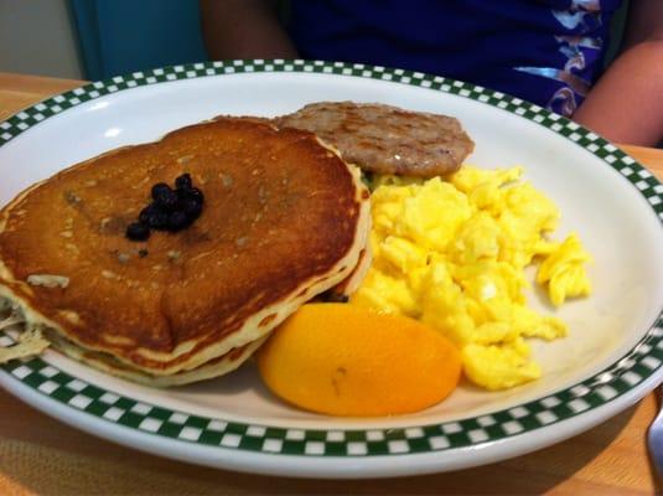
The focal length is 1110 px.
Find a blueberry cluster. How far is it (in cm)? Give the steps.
Pixel: (169, 208)
Endpoints: (128, 237), (197, 189)
Apparent span = sqrt((197 - 128)^2 + (237 - 189)^2) = 84 px
Actual span ≈ 3.4 cm
Depth = focal length * actual span / apparent span = 1110 * 3.4 / 84 = 44.9 cm
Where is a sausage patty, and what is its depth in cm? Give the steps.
Pixel: (387, 137)
Endpoints: (275, 119), (471, 151)
Apparent span = sqrt((471 - 275)^2 + (151 - 119)^2) = 199 px
Actual span ≈ 9.3 cm
Depth = focal length * actual span / apparent span = 1110 * 9.3 / 199 = 51.9 cm
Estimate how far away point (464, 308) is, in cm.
44.0
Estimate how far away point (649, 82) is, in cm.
64.2
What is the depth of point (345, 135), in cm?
51.7
